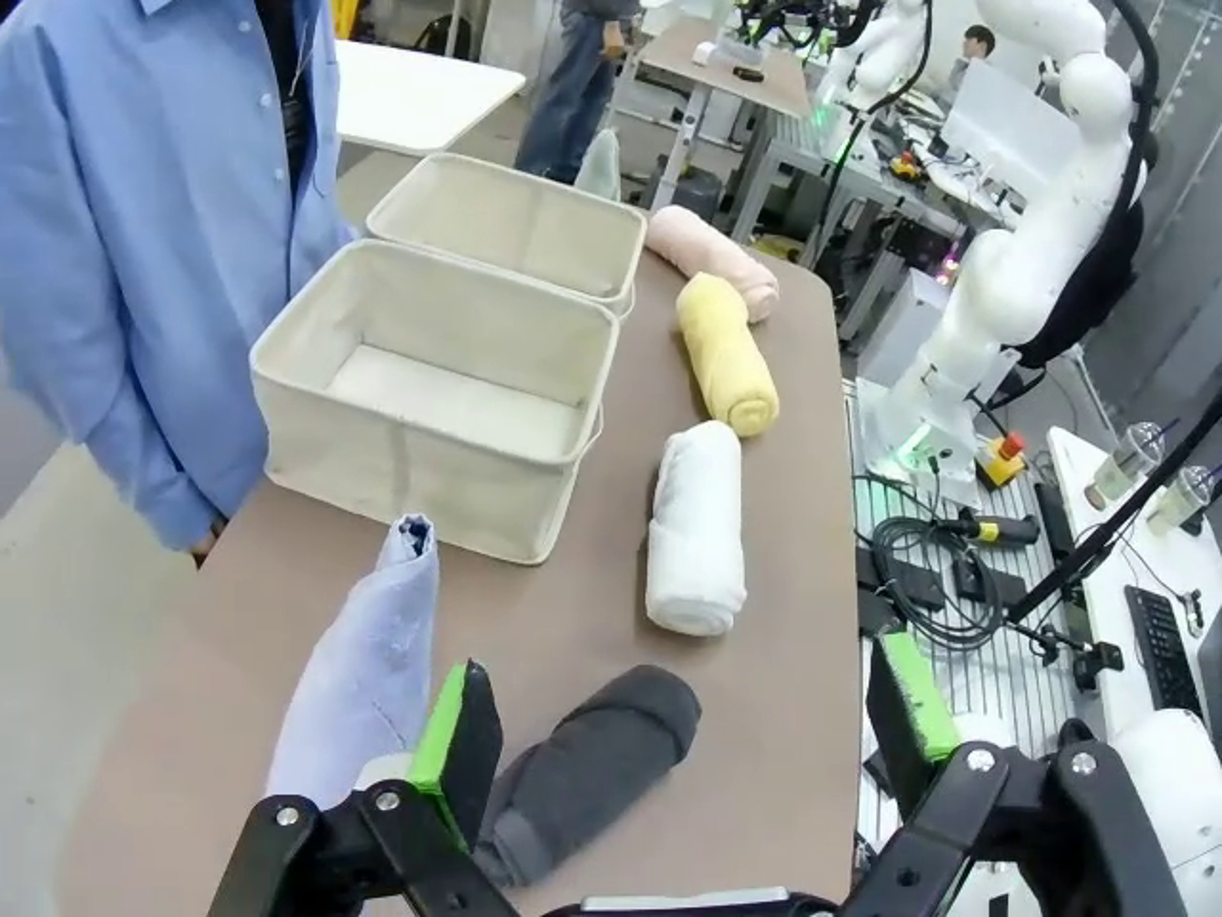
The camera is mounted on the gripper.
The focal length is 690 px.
Operator: relative to the dark grey towel near (x=631, y=734), is the white roll near (x=694, y=583) down or up in the photo
Robot: Up.
Operator: Hey, can you tell me if the white roll near (x=694, y=583) is wider than 17 cm? True or false?
Robot: False.
